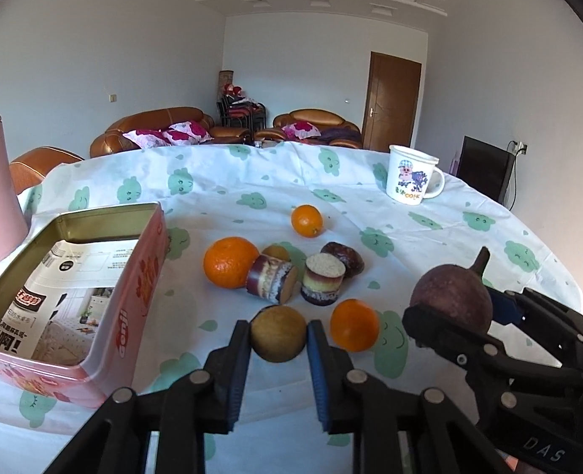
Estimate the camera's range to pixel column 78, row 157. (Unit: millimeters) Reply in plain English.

The distance from the camera to pixel column 78, row 157 is 927 millimeters.

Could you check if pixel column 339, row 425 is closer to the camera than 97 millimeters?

yes

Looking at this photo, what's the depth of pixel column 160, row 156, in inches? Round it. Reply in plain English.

Seen from the camera, pixel column 160, row 156 lies at a depth of 16 inches.

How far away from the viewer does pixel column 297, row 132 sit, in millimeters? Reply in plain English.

From where the picture was taken, pixel column 297, row 132 is about 3419 millimeters away.

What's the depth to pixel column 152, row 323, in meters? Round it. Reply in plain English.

Seen from the camera, pixel column 152, row 323 lies at a depth of 0.16 meters.

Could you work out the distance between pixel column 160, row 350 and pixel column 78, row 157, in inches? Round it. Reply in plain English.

Between pixel column 160, row 350 and pixel column 78, row 157, the distance is 53 inches.

